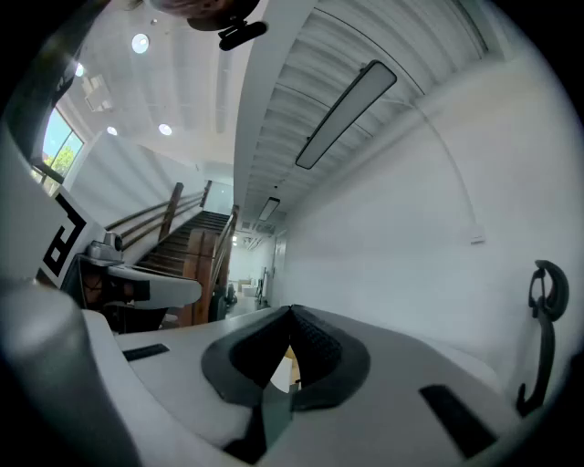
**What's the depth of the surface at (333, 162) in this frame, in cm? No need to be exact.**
approximately 187 cm

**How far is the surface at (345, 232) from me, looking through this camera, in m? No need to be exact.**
approximately 1.58 m

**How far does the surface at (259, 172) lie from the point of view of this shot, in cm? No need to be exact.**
approximately 218 cm

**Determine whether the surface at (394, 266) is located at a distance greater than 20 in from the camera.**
yes

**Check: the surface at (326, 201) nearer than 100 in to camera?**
yes

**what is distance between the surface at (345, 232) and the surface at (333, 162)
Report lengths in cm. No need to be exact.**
approximately 109 cm

